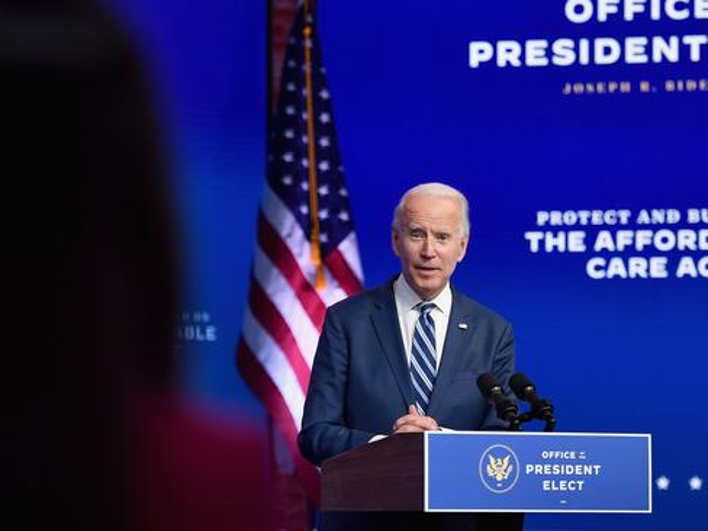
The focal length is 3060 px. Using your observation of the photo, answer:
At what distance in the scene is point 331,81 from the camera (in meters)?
14.2

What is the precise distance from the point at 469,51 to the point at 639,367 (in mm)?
1636

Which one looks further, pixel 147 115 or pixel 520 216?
pixel 520 216

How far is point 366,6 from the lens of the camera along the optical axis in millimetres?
14281

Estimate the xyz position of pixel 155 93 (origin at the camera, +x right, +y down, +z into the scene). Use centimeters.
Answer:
(-8, -7, 128)

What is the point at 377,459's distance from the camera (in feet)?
23.5

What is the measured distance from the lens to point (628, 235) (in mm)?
13490

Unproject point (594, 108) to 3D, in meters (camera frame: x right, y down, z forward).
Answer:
(1.07, -0.70, 13.69)

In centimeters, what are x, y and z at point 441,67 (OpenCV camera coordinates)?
(40, -90, 1398)

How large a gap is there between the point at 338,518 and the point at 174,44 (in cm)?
703

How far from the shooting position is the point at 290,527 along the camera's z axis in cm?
1395

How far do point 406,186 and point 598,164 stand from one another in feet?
2.98

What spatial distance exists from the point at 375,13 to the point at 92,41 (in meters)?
13.1

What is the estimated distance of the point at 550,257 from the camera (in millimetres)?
13641

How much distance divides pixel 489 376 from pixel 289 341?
6409 millimetres

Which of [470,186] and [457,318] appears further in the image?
[470,186]

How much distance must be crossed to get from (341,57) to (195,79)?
73 cm

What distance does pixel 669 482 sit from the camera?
1339 centimetres

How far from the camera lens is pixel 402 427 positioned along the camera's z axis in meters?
7.51

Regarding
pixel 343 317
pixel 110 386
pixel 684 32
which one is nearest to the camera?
pixel 110 386

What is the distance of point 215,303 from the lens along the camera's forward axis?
47.1ft

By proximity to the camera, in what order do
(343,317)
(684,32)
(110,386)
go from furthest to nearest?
(684,32), (343,317), (110,386)

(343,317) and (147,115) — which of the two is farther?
(343,317)
